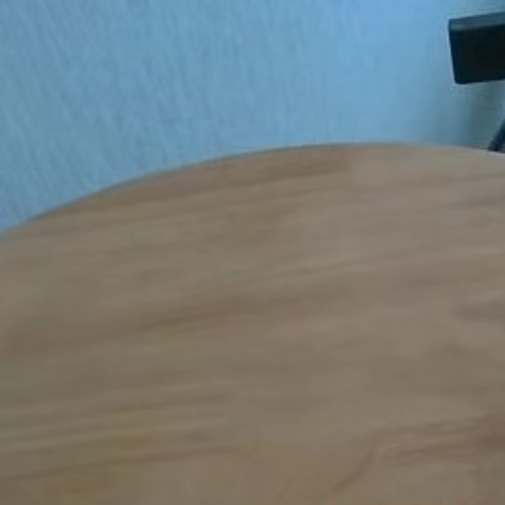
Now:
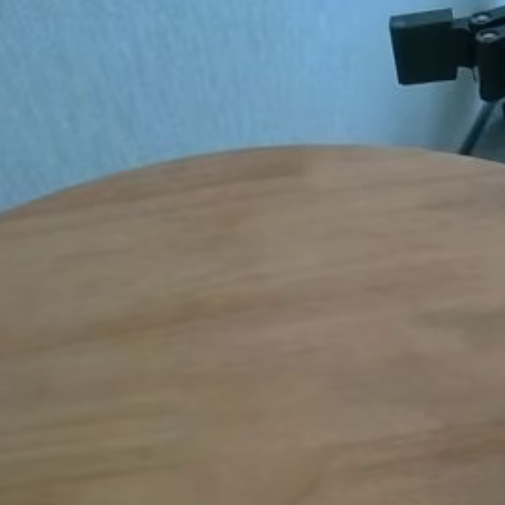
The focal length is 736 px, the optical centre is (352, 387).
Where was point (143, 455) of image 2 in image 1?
[197, 439]
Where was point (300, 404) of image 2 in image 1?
[347, 392]
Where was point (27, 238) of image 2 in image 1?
[80, 232]
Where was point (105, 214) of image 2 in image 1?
[155, 209]
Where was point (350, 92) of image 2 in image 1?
[382, 92]
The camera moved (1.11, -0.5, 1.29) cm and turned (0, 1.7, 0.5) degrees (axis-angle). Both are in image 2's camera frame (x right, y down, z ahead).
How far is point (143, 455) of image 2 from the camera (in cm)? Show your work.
Same point in image 1: (197, 439)
Lens distortion: small
With the camera's turn undone = (197, 439) rotated by (0, -1.7, -0.5) degrees = (175, 441)
Shift in x = 175 - 143 = 32 px
Pixels from centre = 175 - 352 = -177 px
Depth = (focal length · move right - pixels from centre · move ahead) / shift = (736 · 1.11 - (-177) · 1.29) / 32 = (816.96 - (-228.33)) / 32 = 1045.29 / 32 = 32.7 cm
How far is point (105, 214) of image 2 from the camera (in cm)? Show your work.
Same point in image 1: (155, 209)
Lens distortion: small
With the camera's turn undone = (155, 209) rotated by (0, -1.7, -0.5) degrees = (130, 209)
Shift in x = 130 - 105 = 25 px
Pixels from centre = 130 - 352 = -222 px
Depth = (focal length · move right - pixels from centre · move ahead) / shift = (736 · 1.11 - (-222) · 1.29) / 25 = (816.96 - (-286.38)) / 25 = 1103.34 / 25 = 44.1 cm
